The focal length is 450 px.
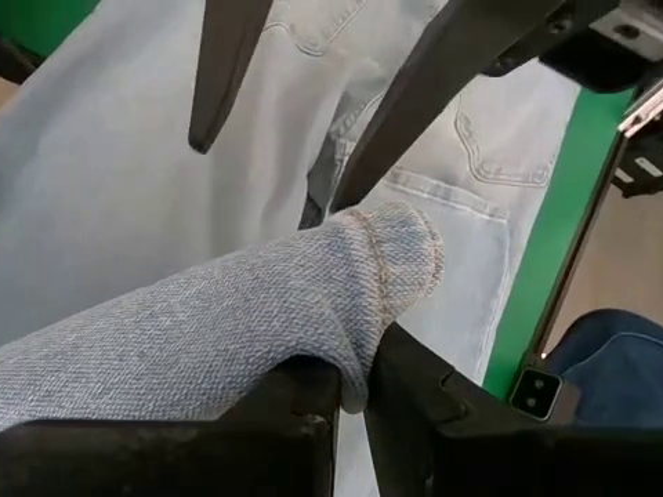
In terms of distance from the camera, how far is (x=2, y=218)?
9.68 inches

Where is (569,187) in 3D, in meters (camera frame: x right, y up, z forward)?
(0.251, 0.065, 0.494)

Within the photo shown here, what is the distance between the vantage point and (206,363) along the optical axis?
3.48 inches

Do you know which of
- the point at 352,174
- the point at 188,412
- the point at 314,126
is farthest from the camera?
the point at 314,126

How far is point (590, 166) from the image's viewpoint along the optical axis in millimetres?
506

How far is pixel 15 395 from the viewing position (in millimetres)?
92

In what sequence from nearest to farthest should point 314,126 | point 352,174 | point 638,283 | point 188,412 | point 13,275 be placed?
point 188,412, point 352,174, point 13,275, point 314,126, point 638,283

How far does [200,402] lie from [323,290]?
0.109ft

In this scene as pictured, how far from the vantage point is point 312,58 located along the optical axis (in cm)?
36.4

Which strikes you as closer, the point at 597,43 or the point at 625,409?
the point at 597,43

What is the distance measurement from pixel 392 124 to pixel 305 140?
236 millimetres

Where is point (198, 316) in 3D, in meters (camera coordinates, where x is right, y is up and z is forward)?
(-0.028, -0.014, 0.093)

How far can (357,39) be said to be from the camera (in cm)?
39.1

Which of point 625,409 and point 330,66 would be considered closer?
point 330,66

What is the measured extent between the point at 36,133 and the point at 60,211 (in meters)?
0.051

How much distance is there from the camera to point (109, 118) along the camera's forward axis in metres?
0.283

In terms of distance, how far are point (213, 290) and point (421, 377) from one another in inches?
1.89

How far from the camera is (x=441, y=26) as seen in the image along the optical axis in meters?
0.109

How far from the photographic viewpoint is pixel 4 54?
10.98 inches

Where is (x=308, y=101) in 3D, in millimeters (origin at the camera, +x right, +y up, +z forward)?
(-18, 115, 350)

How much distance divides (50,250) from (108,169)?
6.2 cm

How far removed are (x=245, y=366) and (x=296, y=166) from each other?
26.0cm
